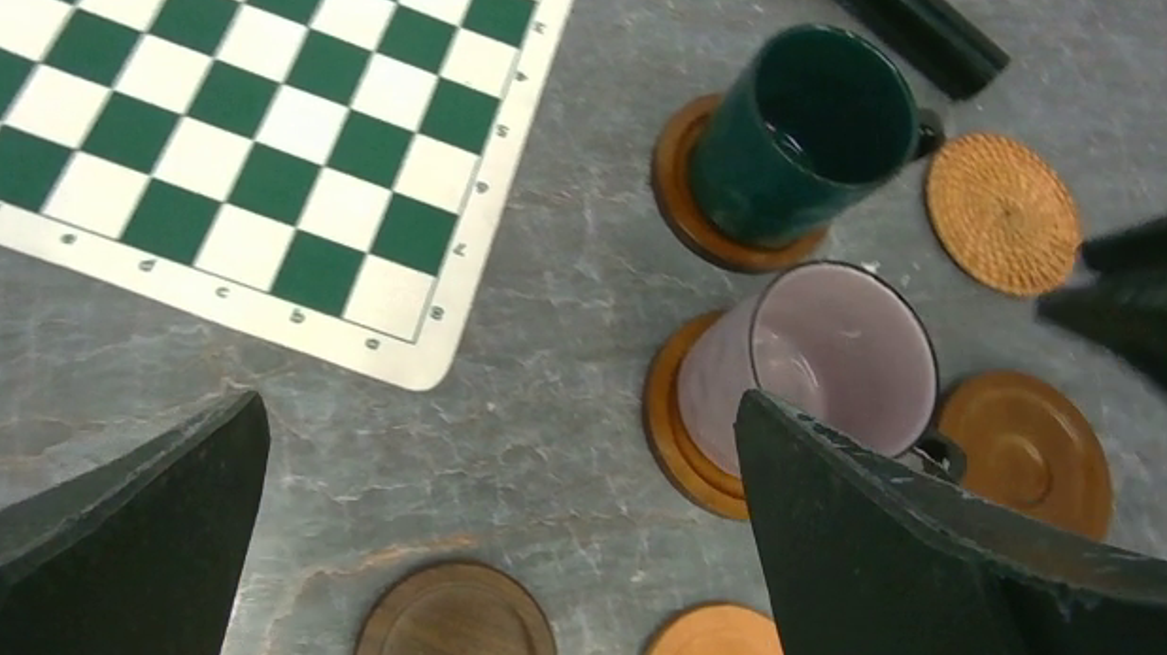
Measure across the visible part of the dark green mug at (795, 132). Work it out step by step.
Physical size ≈ 11.4 cm
Edges: (697, 201), (894, 64)
Size in the image = √((894 - 697)² + (201 - 64)²) = 240 px
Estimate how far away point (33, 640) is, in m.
0.075
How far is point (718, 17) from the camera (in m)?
0.503
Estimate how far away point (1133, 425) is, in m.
0.476
